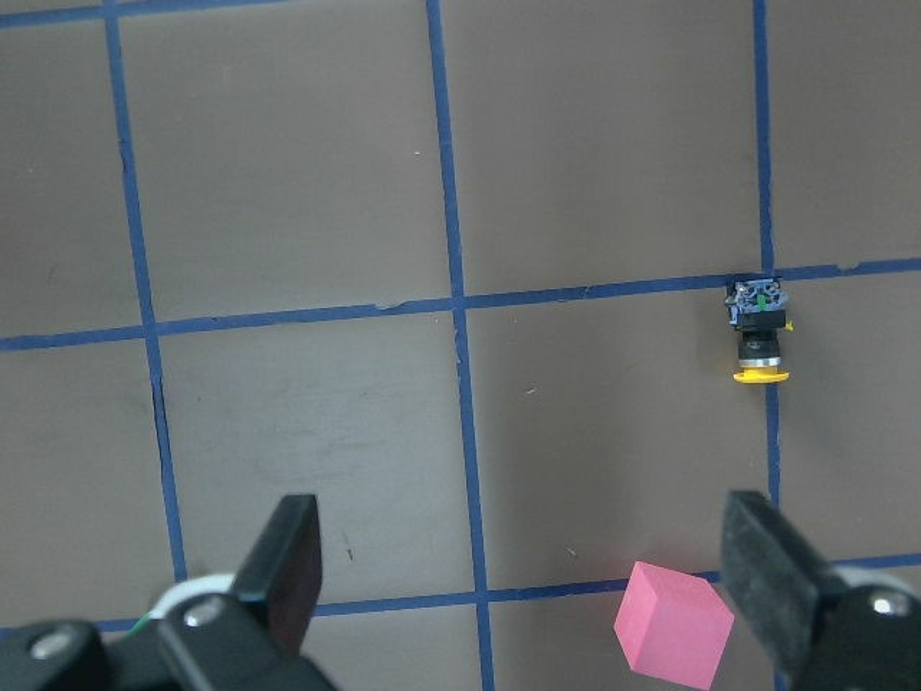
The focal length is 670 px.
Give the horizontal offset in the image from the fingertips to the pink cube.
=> 12.4 cm right
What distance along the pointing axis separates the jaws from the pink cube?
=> around 27.9 cm
